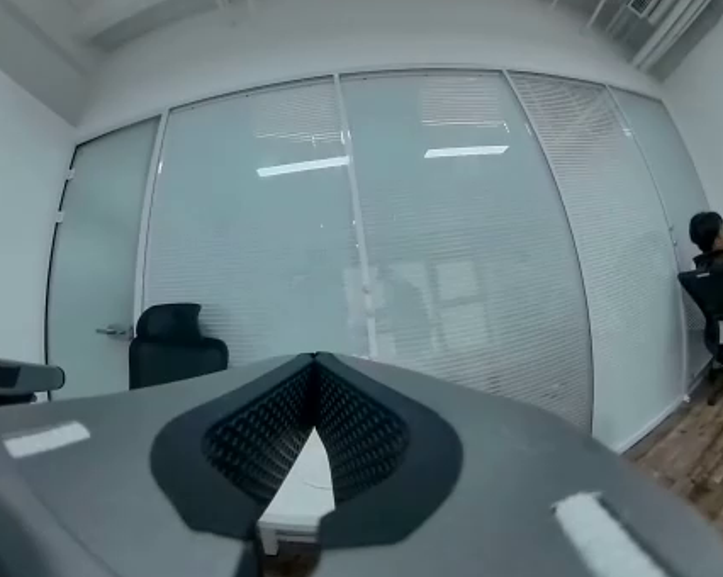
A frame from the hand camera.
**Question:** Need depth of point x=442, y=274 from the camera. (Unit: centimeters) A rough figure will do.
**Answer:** 111 centimeters.

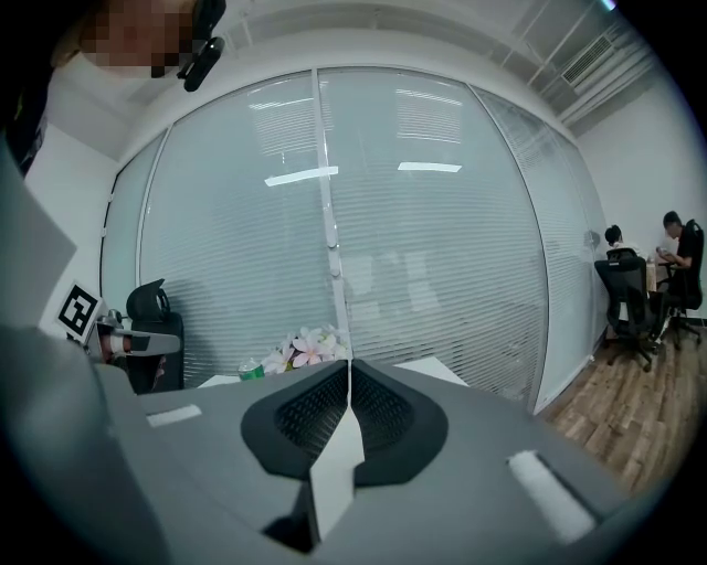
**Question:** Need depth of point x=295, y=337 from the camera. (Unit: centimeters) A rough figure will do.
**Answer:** 32 centimeters.

